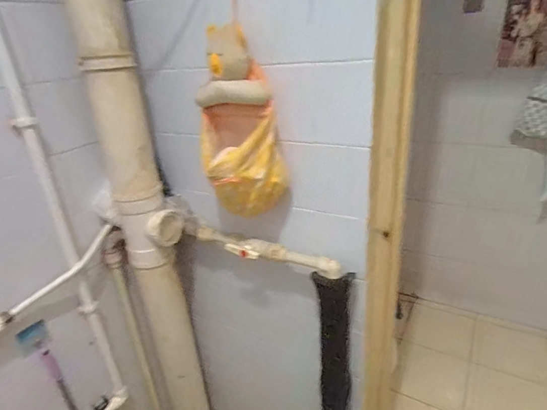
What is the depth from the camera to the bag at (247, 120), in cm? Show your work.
Edges: (215, 25), (253, 217)
Actual size parallel to the image plane ~ 39.3 cm
Size in pixels = sqrt((253 - 215)**2 + (217 - 25)**2) = 196 px
Focal length ~ 360 px
Distance from the camera = focal length * actual size / size in pixels = 360 * 39.3 / 196 = 72.2 cm
